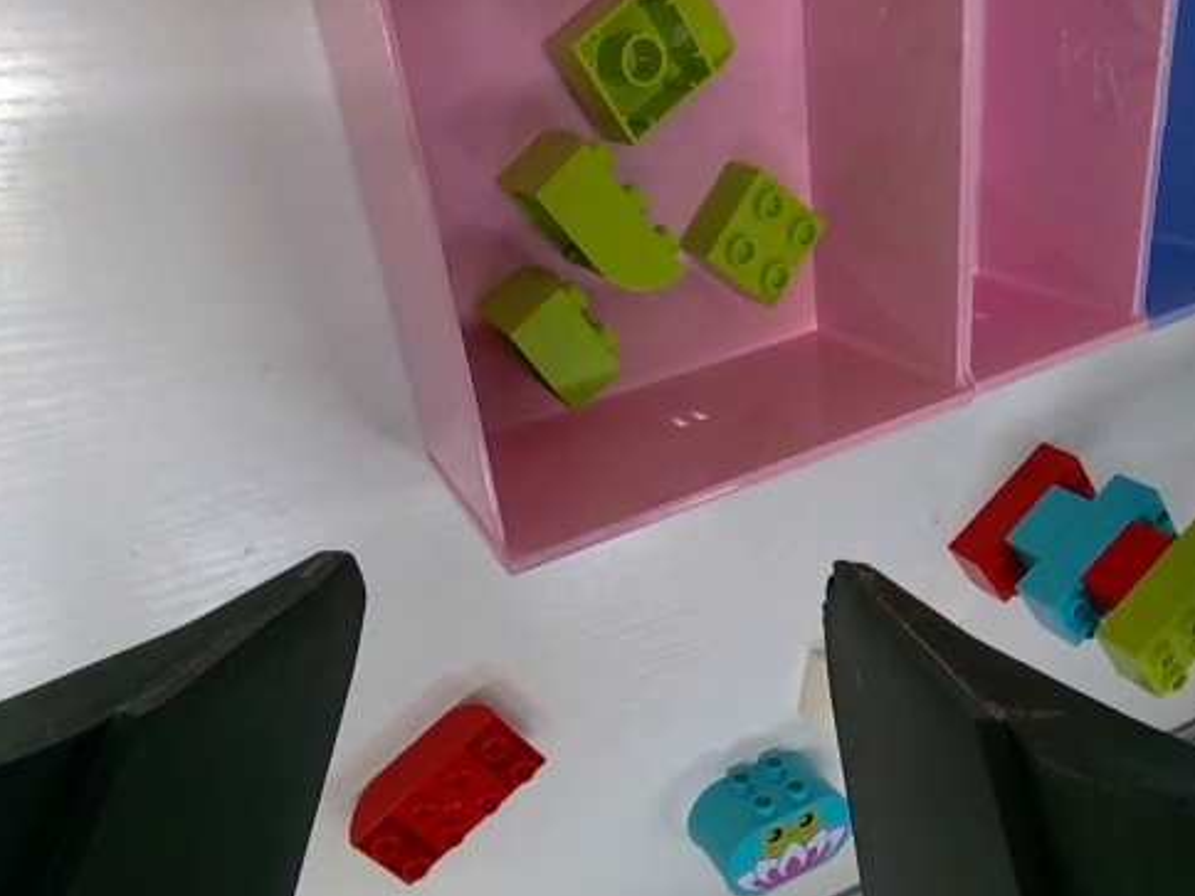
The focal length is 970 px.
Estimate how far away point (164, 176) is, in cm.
24.1
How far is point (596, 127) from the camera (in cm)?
28.0
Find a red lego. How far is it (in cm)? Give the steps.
Pixel: (462, 768)
Endpoints: (369, 854), (507, 727)
Size in pixels = sqrt((507 - 369)**2 + (854 - 727)**2) = 188 px
Physical size ~ 6.1 cm
Distance from the camera = focal length * physical size / size in pixels = 970 * 6.1 / 188 = 31.5 cm
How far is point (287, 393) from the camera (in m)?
0.27
